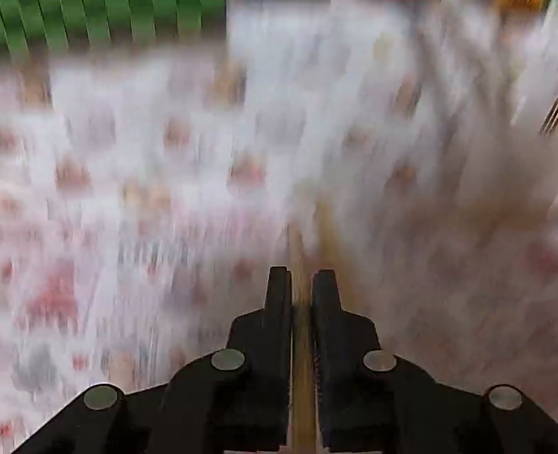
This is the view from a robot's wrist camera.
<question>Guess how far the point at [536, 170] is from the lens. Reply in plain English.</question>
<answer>Looking through the camera, the point at [536, 170] is about 232 mm away.</answer>
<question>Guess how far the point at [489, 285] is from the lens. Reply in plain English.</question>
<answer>Looking through the camera, the point at [489, 285] is about 251 mm away.</answer>
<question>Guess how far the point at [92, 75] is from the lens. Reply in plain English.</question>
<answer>Looking through the camera, the point at [92, 75] is about 228 mm away.</answer>
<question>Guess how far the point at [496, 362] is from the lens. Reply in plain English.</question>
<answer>Looking through the camera, the point at [496, 362] is about 207 mm away.</answer>
